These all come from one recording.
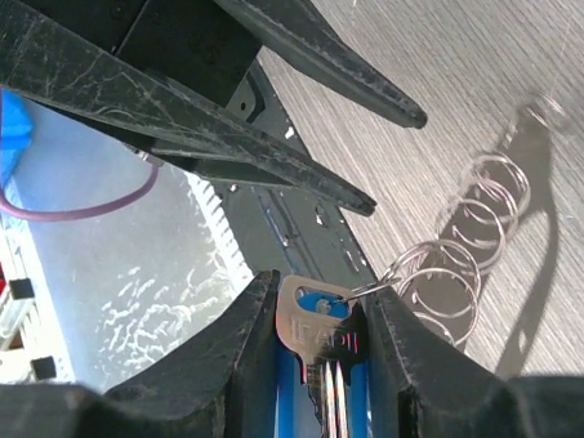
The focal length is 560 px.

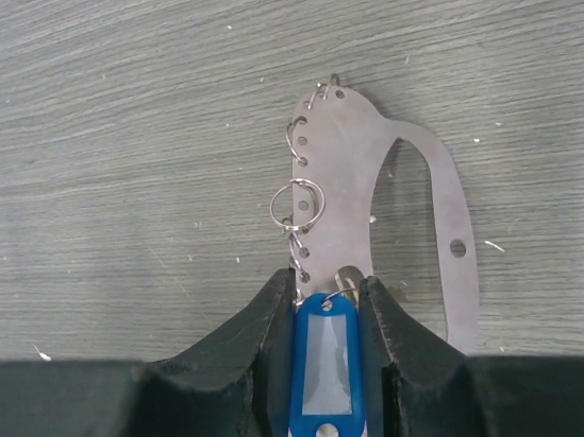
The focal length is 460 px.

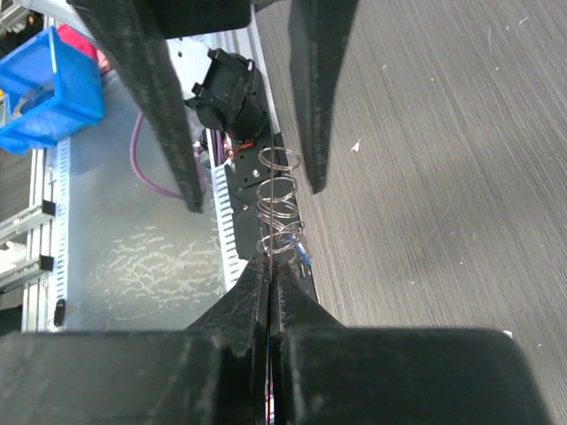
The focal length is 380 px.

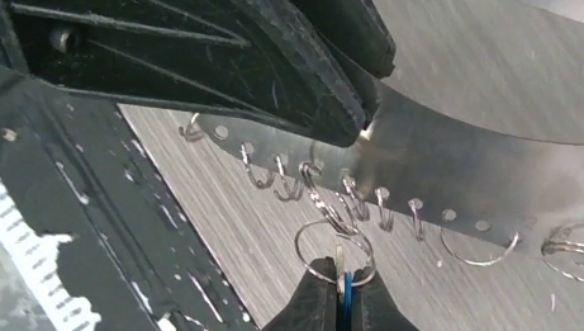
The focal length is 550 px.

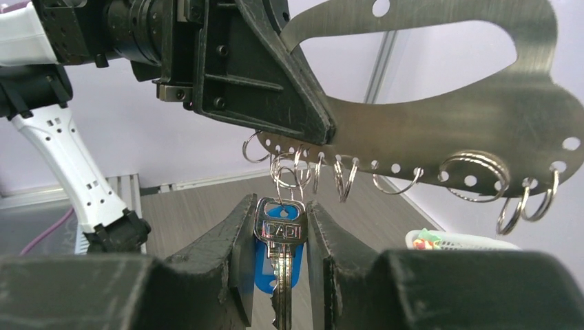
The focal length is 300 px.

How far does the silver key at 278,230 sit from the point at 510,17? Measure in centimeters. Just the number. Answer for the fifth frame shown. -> 11.6
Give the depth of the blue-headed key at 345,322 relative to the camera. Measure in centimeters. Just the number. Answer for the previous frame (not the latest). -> 10.0
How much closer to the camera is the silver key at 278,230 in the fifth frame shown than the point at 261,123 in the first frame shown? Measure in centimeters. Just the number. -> 31.3
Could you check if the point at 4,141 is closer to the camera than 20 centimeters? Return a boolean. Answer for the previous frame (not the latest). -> False
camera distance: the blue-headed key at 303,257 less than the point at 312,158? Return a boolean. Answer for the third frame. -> False
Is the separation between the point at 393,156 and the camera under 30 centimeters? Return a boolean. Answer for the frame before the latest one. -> True
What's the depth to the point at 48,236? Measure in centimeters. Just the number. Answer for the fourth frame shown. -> 41.0
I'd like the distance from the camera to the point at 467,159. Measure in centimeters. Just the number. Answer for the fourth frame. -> 15.0
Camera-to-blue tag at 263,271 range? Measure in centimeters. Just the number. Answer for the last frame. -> 12.3
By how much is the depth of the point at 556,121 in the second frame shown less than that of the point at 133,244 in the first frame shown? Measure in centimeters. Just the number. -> 38.7
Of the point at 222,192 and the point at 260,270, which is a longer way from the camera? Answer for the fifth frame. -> point at 222,192
